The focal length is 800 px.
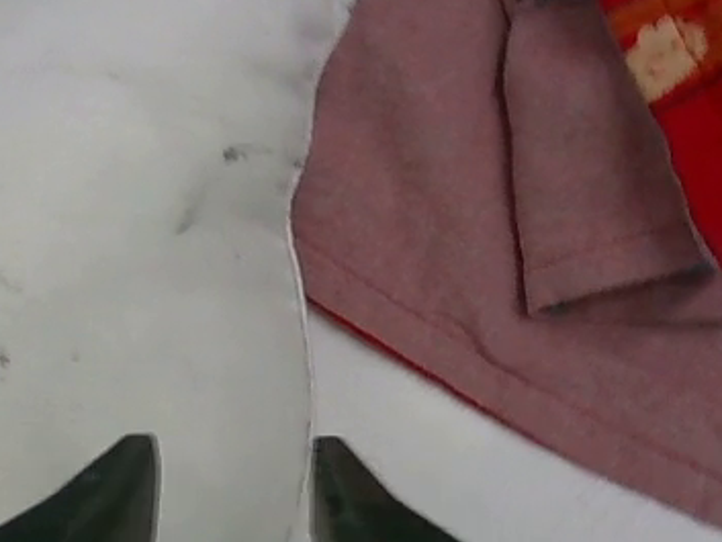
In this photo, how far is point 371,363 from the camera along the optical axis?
0.38m

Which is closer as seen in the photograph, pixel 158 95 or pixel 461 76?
pixel 158 95

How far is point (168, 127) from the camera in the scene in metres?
0.26

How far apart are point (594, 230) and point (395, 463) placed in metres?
0.14

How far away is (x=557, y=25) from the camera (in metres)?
0.38

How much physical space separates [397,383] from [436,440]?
0.03 metres

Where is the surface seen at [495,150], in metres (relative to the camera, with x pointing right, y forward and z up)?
(0.063, 0.397, 0.056)

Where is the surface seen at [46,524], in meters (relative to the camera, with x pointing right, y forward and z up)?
(-0.039, 0.093, -0.031)

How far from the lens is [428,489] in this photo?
36.1 cm

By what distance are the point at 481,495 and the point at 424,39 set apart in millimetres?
221

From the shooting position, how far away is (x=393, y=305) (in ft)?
1.24

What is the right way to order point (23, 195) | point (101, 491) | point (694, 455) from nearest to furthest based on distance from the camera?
1. point (101, 491)
2. point (23, 195)
3. point (694, 455)

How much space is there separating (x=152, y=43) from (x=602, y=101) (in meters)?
0.20

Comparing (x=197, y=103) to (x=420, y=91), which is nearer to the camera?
(x=197, y=103)

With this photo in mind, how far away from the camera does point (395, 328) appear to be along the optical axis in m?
0.38

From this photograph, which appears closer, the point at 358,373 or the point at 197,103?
the point at 197,103

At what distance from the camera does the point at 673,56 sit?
1.056 ft

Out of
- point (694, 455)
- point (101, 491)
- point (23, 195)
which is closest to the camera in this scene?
point (101, 491)

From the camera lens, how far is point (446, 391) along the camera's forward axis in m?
0.37

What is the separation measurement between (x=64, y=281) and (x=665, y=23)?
0.24 m

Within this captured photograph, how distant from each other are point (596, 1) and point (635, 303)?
5.14 inches

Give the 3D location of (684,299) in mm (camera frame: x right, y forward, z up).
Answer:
(140, 366, -14)

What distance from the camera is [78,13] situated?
26.3 centimetres
